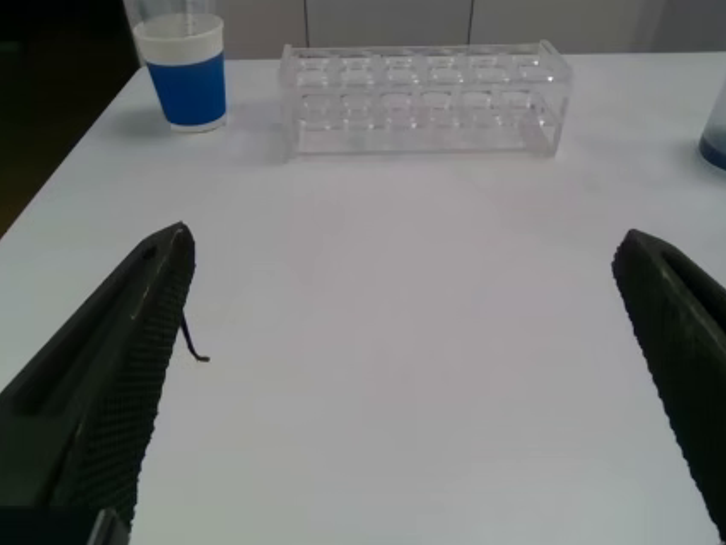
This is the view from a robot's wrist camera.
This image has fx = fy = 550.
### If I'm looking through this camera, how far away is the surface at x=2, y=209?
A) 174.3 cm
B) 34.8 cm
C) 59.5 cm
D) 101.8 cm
A

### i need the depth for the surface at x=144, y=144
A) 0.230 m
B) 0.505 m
B

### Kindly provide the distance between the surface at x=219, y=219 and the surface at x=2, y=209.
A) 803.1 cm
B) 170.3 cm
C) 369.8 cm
B

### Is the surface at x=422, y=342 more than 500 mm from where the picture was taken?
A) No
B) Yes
A

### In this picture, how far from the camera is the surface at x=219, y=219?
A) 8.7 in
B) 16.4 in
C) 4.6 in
B

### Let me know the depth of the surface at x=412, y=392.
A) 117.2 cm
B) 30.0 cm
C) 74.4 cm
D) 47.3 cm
B

